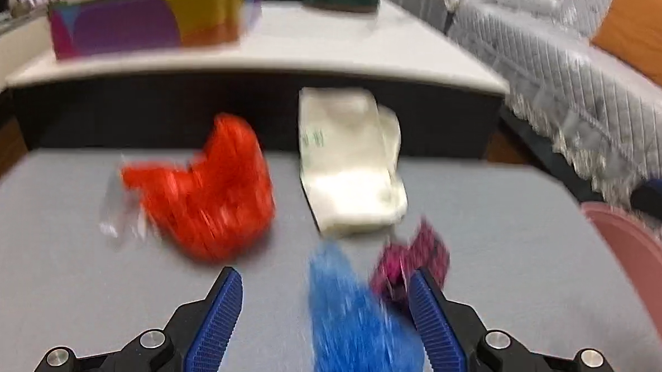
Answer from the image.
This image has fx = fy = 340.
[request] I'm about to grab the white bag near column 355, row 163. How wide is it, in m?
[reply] 0.096m
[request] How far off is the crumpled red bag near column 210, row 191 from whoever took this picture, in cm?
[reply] 21.8cm
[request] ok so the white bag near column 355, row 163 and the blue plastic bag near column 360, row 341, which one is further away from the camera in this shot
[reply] the white bag
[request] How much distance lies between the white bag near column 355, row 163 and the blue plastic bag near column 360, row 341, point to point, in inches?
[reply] 7.2in
